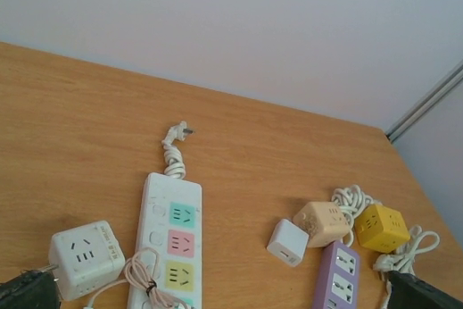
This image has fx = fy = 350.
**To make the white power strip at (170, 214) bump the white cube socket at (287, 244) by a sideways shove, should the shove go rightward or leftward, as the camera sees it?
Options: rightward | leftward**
rightward

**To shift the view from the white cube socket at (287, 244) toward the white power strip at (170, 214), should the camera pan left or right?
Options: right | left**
left

